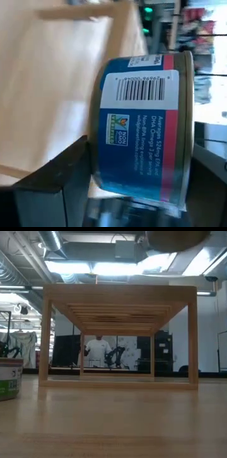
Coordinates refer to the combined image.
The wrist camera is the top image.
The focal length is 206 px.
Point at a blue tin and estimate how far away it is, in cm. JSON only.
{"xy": [146, 128], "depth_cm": 8.4}
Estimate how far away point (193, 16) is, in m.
3.86
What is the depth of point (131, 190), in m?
0.10
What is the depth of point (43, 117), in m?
0.38
